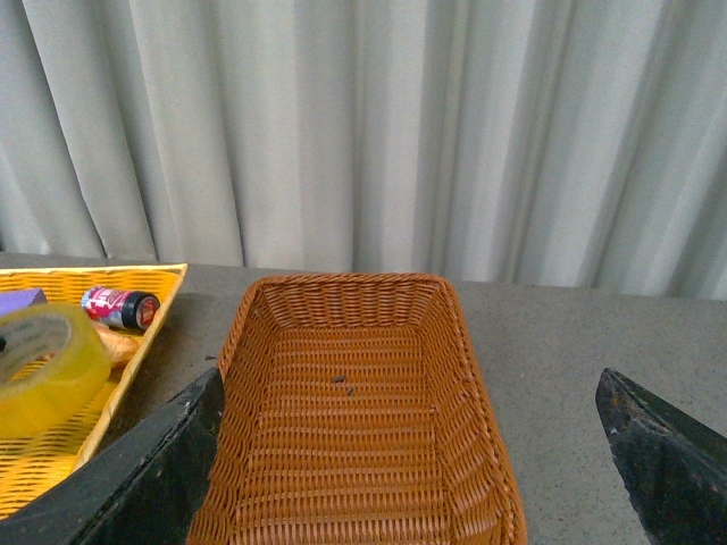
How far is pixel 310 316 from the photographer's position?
1.815 ft

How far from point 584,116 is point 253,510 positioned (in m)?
0.580

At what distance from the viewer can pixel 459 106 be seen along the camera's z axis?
60.2 cm

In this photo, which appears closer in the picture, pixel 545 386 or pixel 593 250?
pixel 545 386

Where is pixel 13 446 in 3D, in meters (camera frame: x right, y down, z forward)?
(-0.319, 0.153, 0.407)

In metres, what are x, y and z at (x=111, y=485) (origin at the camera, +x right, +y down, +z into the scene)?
(-0.038, 0.031, 0.067)

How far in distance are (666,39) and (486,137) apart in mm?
225

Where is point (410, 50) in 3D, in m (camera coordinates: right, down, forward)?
(0.055, -0.270, 0.534)

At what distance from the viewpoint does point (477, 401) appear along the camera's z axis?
0.379 meters

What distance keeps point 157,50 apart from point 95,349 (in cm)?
34.9

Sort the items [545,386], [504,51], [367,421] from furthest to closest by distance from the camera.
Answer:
[504,51] > [545,386] > [367,421]

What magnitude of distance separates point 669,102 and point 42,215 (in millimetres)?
888

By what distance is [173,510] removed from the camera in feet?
0.274

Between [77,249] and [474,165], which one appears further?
[77,249]

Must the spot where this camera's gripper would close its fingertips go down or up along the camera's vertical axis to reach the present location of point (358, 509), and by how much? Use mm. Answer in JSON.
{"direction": "down", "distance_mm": 159}

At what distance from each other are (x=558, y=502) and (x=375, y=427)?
0.165 meters

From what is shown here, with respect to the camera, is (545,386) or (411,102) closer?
(545,386)

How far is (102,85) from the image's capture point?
22.43 inches

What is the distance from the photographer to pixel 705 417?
457 millimetres

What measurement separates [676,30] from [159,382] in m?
0.711

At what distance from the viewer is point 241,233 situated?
688mm

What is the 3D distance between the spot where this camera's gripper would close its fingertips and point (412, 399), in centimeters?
36.8

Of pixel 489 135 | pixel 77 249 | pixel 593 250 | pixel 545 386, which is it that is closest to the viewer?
pixel 545 386

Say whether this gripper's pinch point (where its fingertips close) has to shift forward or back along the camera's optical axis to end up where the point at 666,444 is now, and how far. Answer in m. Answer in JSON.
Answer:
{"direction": "back", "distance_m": 0.021}

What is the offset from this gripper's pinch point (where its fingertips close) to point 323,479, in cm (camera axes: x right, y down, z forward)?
(-4.2, 14.4, 27.3)

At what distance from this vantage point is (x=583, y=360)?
53.0 centimetres

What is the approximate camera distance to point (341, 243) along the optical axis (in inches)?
26.47
